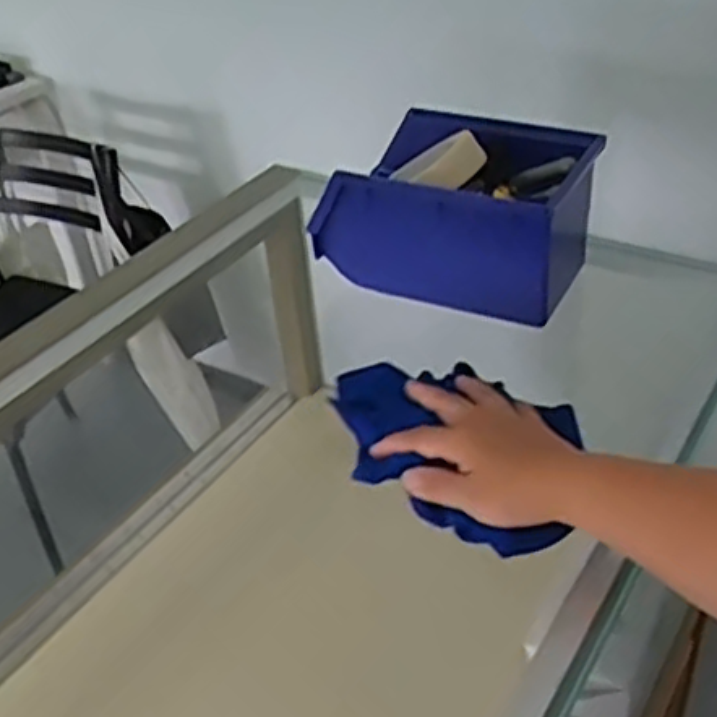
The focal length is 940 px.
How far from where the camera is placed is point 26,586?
6.415 feet

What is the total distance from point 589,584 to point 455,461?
0.159 meters

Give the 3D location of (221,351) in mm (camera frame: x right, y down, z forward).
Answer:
(-306, -16, 2117)

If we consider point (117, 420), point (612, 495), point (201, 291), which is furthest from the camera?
point (117, 420)

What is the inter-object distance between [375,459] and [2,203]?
4.901ft

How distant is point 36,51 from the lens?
2.635 meters

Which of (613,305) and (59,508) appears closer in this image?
(613,305)

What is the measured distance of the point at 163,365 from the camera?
5.724ft

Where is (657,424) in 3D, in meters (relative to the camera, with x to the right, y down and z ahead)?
(0.285, 0.062, 0.878)

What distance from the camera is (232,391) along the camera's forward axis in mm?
2114

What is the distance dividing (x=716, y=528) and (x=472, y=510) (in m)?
0.151

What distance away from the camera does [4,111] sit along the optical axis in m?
2.149

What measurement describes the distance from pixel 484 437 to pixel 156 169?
147.0 centimetres

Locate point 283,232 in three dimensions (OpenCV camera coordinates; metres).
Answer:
(-0.082, -0.136, 1.026)

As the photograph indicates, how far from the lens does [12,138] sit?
1788mm

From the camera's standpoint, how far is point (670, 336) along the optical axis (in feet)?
2.665

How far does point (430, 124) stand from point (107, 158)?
1015mm

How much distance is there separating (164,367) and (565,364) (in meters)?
1.014

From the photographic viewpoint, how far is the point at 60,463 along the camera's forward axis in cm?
215.1

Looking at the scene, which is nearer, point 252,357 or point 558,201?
point 558,201

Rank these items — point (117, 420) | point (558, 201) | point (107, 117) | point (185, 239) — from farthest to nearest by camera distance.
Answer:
point (117, 420) > point (107, 117) > point (185, 239) > point (558, 201)

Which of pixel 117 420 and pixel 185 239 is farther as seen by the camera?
pixel 117 420

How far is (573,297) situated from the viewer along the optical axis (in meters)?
0.842
